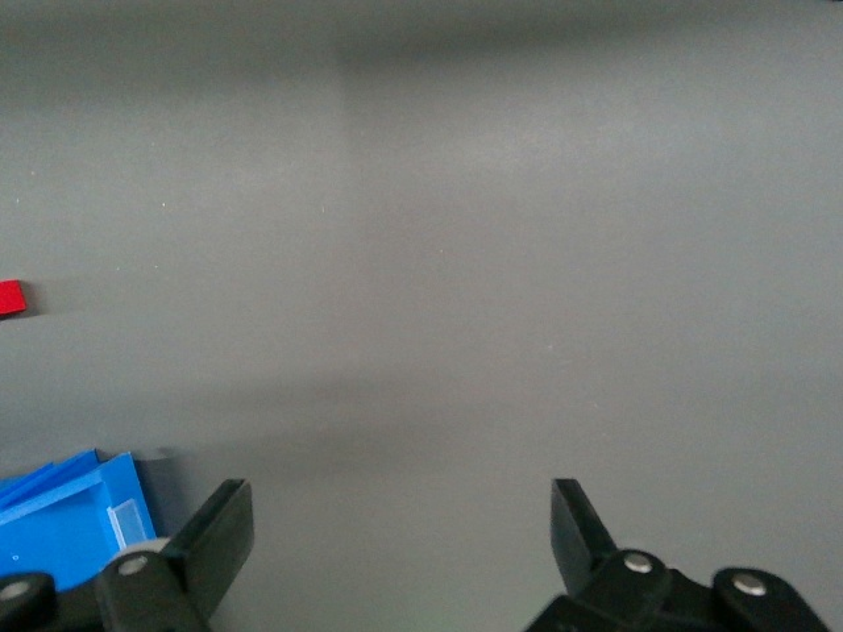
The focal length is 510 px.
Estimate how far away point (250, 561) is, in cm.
63.3
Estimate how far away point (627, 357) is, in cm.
56.7
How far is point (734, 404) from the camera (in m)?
0.57
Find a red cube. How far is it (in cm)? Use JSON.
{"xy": [13, 303], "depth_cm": 57.2}
